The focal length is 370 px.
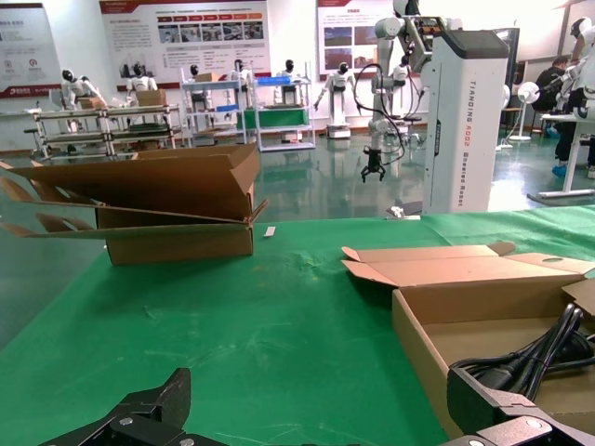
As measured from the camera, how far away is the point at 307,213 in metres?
3.251

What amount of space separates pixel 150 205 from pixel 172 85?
6239mm

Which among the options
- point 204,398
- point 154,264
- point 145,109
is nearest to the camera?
point 204,398

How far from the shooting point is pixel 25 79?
556.2 cm

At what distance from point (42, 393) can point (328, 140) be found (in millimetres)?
6176

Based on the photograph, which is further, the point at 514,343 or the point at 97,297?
the point at 97,297

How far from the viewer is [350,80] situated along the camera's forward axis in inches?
233.10

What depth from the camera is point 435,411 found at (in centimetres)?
32.0

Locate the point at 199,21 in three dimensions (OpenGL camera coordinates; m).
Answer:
(-1.577, 3.294, -5.973)

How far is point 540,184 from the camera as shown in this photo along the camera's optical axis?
3.785 metres

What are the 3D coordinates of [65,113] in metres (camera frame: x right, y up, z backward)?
(-2.983, 1.397, -4.694)

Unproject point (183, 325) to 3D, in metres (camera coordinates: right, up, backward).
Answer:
(-0.144, -0.135, -0.470)

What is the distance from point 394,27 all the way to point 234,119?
399.3 cm

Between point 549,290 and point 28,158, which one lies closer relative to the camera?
point 549,290

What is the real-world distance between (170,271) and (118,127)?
208.05 inches

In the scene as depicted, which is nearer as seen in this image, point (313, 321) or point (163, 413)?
point (163, 413)

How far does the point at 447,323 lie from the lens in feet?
1.439

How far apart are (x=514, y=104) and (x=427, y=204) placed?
5.021 metres

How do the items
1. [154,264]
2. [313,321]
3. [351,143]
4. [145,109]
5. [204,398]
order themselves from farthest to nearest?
[351,143] → [145,109] → [154,264] → [313,321] → [204,398]

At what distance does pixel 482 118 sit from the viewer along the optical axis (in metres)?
1.646

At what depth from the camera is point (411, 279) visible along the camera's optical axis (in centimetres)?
46.5

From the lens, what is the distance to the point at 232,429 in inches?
12.69

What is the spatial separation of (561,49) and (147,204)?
711.7 cm
